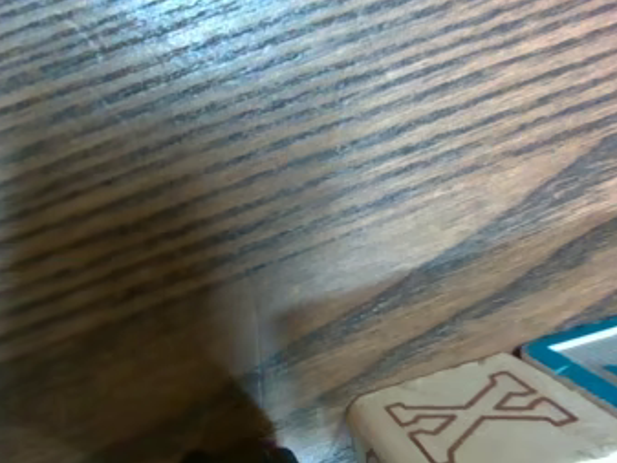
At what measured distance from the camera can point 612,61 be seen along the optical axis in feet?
0.318

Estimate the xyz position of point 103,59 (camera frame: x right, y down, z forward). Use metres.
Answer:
(-0.028, -0.023, 0.078)

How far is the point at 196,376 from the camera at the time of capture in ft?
0.291

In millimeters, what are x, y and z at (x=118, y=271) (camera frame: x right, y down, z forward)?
(-28, 6, 83)

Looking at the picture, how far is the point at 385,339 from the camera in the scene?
0.096 metres

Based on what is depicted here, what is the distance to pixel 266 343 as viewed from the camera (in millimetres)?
91

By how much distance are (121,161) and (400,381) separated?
55 millimetres

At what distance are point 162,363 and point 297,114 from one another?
4.2 cm

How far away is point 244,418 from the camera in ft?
0.301

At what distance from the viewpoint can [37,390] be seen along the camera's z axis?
8.3 centimetres

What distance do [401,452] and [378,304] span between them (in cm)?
2.3

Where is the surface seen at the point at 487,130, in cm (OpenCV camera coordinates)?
(2.6, -1.5, 9.4)

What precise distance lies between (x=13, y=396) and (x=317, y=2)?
7.1cm

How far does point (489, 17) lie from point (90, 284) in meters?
0.069

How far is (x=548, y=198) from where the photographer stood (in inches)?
3.87

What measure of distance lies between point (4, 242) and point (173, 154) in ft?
0.087

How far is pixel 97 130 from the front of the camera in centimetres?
7.9

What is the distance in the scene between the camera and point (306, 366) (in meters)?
0.093
